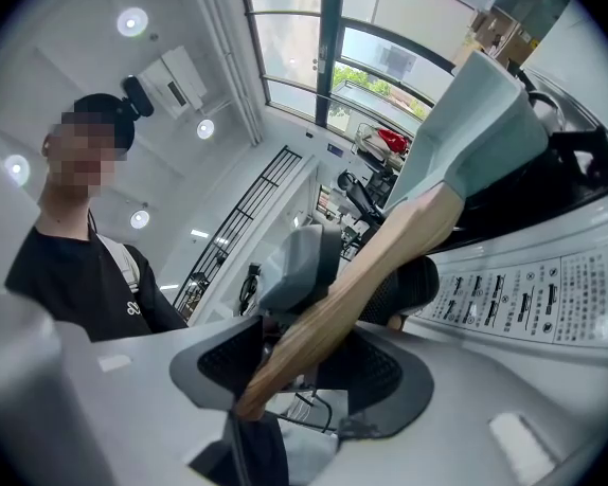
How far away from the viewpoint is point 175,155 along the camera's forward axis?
146.21 inches

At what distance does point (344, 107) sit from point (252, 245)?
13.936 feet

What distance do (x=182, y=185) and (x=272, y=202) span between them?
3.450 m

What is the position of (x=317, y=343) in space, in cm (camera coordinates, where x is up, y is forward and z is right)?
(-5.2, 7.5, 0.7)

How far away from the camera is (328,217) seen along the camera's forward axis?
646.6 centimetres

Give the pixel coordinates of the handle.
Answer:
[382, 253]

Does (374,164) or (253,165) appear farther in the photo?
(253,165)

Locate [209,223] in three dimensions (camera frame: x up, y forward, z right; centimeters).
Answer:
(65.1, 498.3, -325.4)

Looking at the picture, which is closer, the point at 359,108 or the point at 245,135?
the point at 359,108

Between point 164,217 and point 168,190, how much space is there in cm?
99.2

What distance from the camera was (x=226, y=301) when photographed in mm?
4439

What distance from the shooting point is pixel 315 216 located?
673.6 cm

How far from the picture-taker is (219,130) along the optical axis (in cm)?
438.4

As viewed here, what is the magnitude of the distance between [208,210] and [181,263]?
2.306m

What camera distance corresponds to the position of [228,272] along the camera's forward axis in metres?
4.322

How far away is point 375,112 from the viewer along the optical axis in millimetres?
2623

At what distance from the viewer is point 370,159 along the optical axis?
3133mm

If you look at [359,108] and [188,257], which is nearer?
[359,108]
